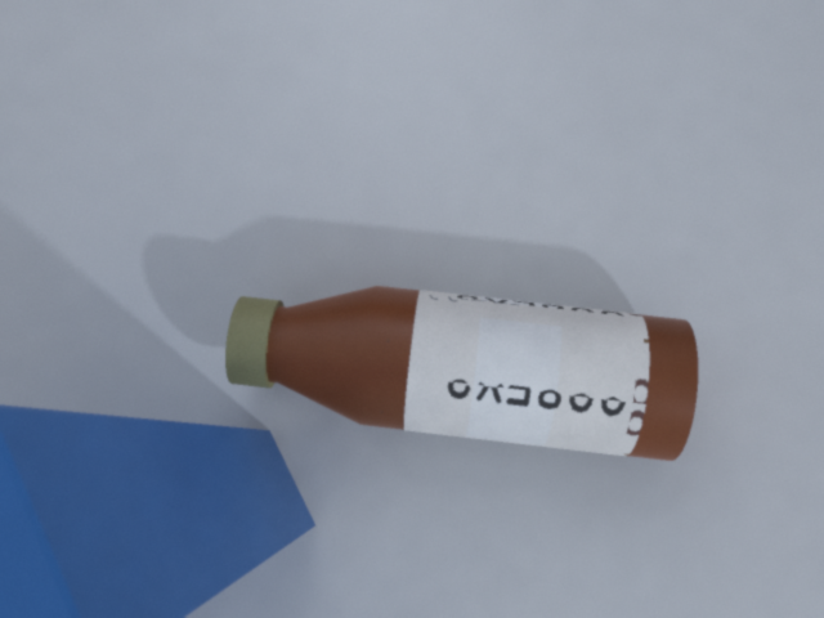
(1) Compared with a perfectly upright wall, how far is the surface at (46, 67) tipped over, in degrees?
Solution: 90 degrees
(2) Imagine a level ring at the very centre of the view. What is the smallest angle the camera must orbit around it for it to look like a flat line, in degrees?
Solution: 81 degrees
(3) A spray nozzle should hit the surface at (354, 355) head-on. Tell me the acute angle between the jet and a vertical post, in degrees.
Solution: 21 degrees
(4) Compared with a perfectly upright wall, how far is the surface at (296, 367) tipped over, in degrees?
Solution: 54 degrees
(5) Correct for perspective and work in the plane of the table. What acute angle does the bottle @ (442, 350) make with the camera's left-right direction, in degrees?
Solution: 7 degrees
